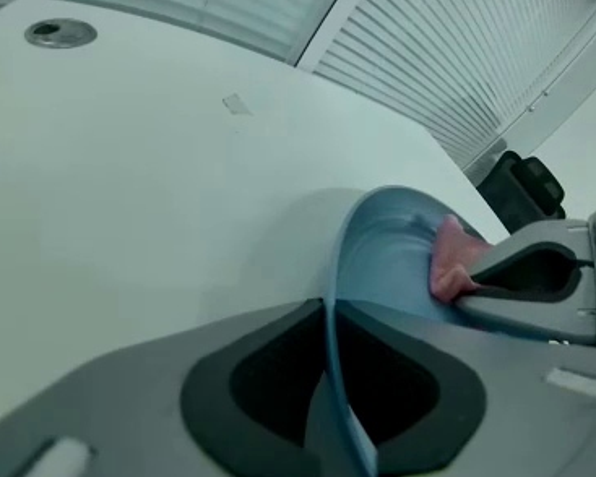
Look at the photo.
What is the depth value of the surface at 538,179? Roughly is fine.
about 91 centimetres
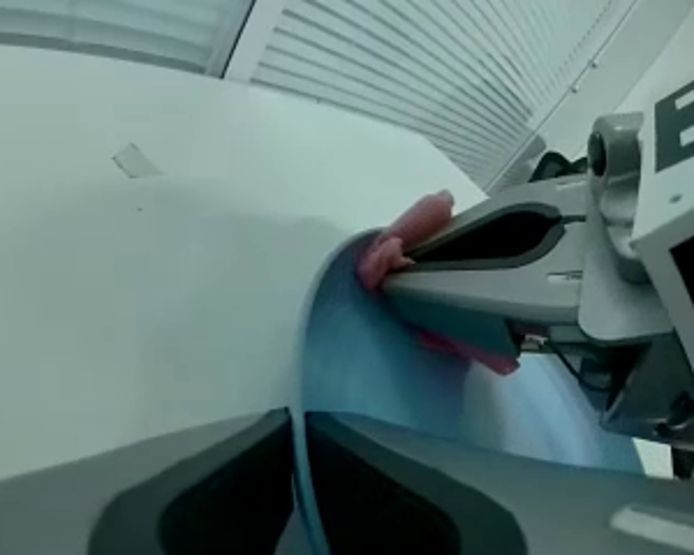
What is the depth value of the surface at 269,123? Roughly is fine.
about 29 centimetres
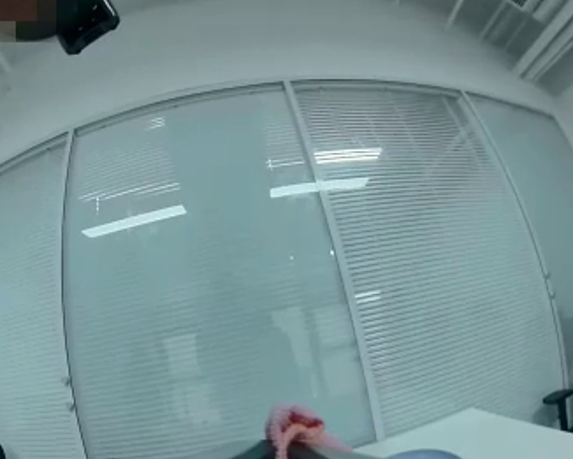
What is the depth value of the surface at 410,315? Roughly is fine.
about 90 centimetres
